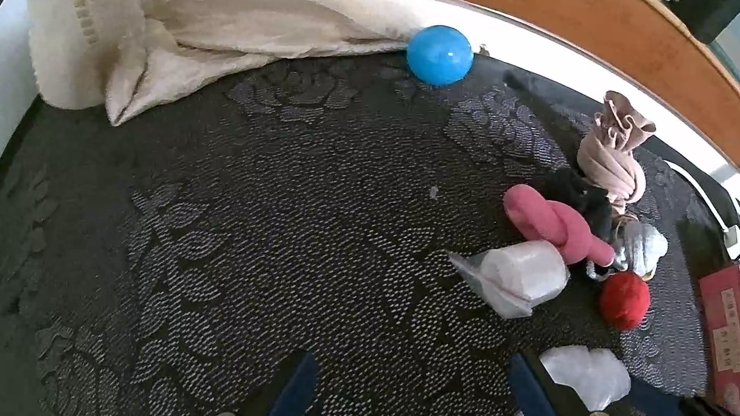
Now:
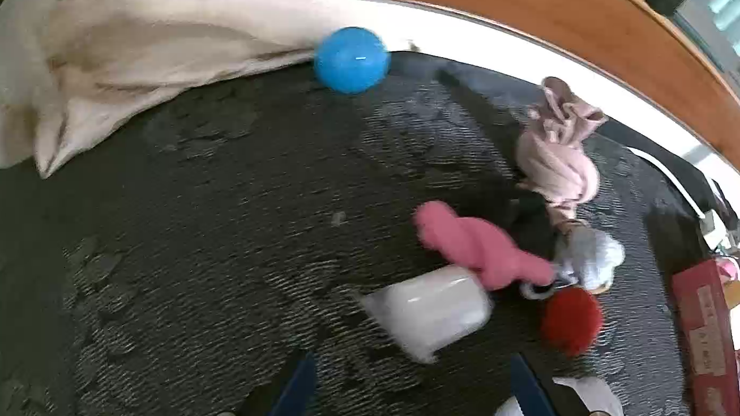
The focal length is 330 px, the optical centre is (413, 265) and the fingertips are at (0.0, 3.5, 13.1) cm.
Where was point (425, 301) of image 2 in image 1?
[523, 264]
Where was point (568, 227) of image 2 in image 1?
[623, 220]
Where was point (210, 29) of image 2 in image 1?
[308, 6]
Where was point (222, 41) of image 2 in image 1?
[316, 20]
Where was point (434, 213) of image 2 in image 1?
[523, 194]
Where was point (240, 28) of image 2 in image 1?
[338, 10]
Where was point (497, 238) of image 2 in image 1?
[576, 219]
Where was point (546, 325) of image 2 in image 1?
[603, 303]
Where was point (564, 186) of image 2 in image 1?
[619, 185]
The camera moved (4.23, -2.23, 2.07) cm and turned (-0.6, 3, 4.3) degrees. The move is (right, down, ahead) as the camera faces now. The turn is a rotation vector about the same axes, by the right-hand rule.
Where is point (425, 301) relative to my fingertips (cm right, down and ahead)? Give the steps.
In image 1: (523, 264)
Lens distortion: small
Without the rotation = (523, 264) rotated by (0.6, -3, -4.3) degrees = (504, 253)
Shift in x = 504 - 425 = 79 px
Pixels from centre = 504 - 413 = 91 px
Depth = (focal length × move right - pixels from centre × move ahead) / shift = (330 × 4.23 - 91 × 2.07) / 79 = (1395.9 - 188.37) / 79 = 1207.53 / 79 = 15.3 cm
Right of the camera = (x - centre x) × depth / focal length = (425 - 413) × 15.3 / 330 = 0.6 cm
Down from the camera = (y - centre y) × depth / focal length = (301 - 265) × 15.3 / 330 = 1.7 cm
Offset = (right, down, depth) - fingertips = (0.6, 1.7, 15.3) - (0.0, 3.5, 13.1) = (0.6, -1.8, 2.2) cm
Is that point where the fingertips would close? no
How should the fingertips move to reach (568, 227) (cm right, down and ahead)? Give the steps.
In image 1: (623, 220)
Lens distortion: too large to triangulate
Depth ≈ 19.6 cm
Right of the camera ≈ 10.0 cm
Down from the camera ≈ -2.5 cm
Offset = (right, down, depth) - fingertips = (10.0, -2.5, 19.6) - (0.0, 3.5, 13.1) = (10.0, -6.0, 6.5) cm
Is that point where the fingertips would close? no
